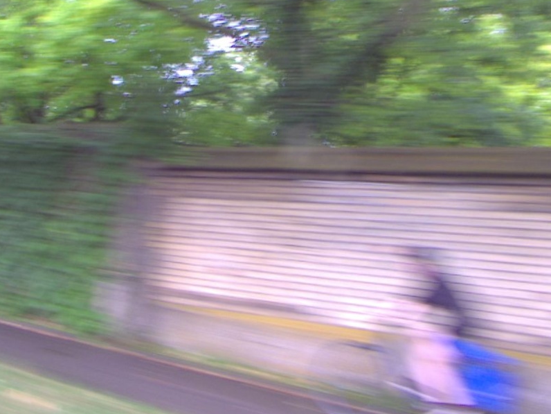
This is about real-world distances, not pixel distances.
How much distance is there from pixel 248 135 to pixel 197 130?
2.90 metres

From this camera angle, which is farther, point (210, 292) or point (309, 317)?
point (210, 292)

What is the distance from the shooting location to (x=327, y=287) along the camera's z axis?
7.42 metres

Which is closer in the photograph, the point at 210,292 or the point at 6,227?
the point at 210,292

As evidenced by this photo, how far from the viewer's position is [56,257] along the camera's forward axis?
8.84 metres

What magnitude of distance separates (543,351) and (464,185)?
5.36 feet

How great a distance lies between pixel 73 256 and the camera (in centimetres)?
870

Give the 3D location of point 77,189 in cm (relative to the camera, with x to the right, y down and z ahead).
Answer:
(-264, -23, 884)

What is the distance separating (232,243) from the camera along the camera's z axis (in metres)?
7.93

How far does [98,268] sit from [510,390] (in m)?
5.04

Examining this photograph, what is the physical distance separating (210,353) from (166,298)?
909 mm

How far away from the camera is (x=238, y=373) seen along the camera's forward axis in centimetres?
729

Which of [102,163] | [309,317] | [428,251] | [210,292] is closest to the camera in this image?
[428,251]

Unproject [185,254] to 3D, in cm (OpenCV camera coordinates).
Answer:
(-110, 55, 816)

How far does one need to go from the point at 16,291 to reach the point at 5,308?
34cm

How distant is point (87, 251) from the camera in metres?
8.50

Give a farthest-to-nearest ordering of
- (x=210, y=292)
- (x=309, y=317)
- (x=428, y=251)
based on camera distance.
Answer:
1. (x=210, y=292)
2. (x=309, y=317)
3. (x=428, y=251)

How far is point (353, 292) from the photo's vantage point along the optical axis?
7288 millimetres

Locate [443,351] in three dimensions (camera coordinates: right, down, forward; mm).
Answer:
(1376, 1170, 5900)

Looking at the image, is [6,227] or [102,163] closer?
[102,163]

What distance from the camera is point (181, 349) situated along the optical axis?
7.95 metres

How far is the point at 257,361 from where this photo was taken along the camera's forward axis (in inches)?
297

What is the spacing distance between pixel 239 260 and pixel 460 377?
2891 millimetres
